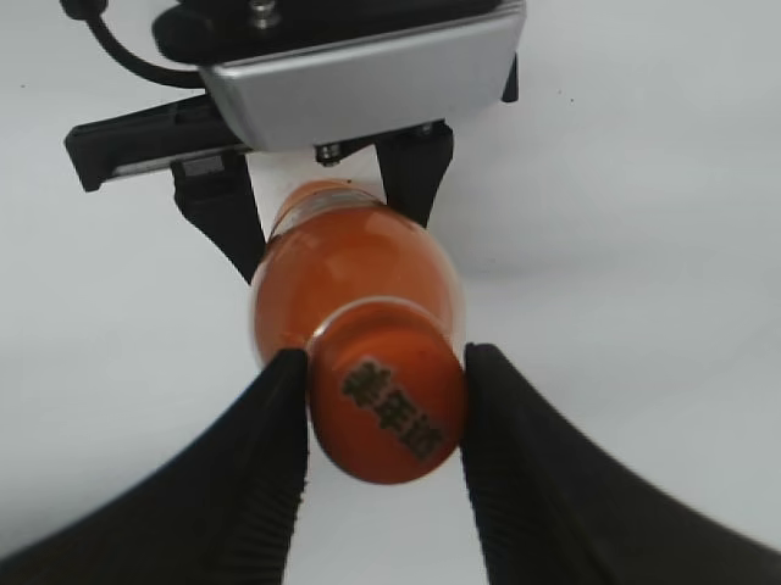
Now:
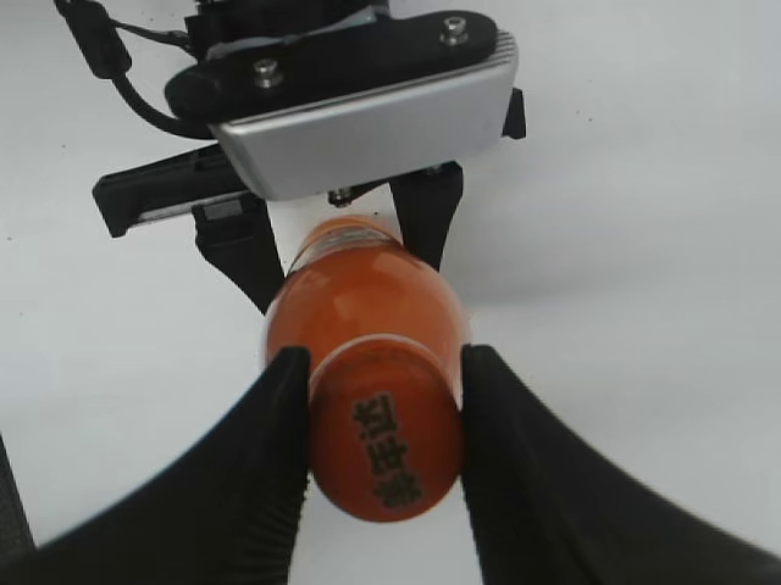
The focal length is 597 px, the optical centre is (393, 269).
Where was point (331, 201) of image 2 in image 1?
[318, 160]
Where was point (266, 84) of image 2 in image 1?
[262, 25]
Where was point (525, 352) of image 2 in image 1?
[503, 327]
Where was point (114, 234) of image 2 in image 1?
[87, 188]
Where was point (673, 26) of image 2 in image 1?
[667, 4]
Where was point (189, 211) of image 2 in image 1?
[167, 166]
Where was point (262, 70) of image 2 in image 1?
[260, 8]
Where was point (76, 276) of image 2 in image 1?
[44, 228]
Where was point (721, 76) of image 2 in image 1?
[712, 59]
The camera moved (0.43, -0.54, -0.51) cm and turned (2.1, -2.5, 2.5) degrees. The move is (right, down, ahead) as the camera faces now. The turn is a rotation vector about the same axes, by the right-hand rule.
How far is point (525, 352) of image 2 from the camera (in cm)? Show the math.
In image 1: (503, 327)
Lens distortion: small
With the camera's turn undone = (503, 327) rotated by (-2.1, 2.5, -2.5) degrees = (534, 344)
Shift in x = 534 - 525 = 9 px, too small to triangulate
Depth ~ 36.1 cm
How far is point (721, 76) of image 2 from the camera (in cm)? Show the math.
In image 1: (712, 59)
Lens distortion: small
With the camera's turn undone = (712, 59) rotated by (-2.1, 2.5, -2.5) degrees = (733, 64)
Shift in x = 733 - 721 = 12 px
Pixels from centre = 733 - 393 = 340 px
Depth = (focal length * move right - pixels from centre * move ahead) / shift = (597 * 0.43 - 340 * (-0.51)) / 12 = (256.71 - (-173.4)) / 12 = 430.11 / 12 = 35.8 cm
